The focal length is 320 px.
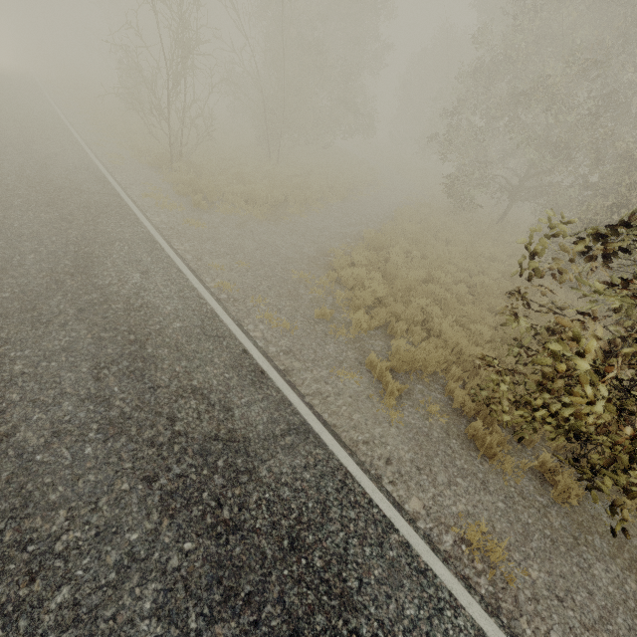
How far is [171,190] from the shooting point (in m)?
12.0

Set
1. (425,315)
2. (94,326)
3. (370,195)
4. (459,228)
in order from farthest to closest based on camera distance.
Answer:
(370,195) → (459,228) → (425,315) → (94,326)

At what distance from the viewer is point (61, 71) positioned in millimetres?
31031

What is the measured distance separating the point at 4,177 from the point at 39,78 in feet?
89.8

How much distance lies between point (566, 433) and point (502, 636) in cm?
219

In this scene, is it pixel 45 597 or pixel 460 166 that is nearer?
pixel 45 597

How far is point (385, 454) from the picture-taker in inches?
191

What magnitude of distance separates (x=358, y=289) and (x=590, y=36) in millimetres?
15733

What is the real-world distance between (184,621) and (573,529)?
5131mm

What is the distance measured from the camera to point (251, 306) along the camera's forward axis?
23.6 ft

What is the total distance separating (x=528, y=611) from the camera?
11.8ft

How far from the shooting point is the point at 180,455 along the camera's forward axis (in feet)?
12.9

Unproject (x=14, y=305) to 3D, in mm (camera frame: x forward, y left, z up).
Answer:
(5289, 5049, 223)

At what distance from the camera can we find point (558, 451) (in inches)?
226

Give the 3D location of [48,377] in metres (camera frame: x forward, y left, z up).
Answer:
(4.36, 3.70, -0.81)

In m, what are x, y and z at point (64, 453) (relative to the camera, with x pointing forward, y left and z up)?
(3.64, 2.90, -1.54)

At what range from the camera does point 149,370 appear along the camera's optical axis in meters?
4.85

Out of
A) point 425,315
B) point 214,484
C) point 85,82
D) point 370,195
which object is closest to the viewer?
point 214,484

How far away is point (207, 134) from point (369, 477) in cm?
1506

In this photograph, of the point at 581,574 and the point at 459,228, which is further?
the point at 459,228

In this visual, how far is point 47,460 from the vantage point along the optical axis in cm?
354

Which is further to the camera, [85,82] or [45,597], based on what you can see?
[85,82]

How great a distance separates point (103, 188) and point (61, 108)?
47.9 feet
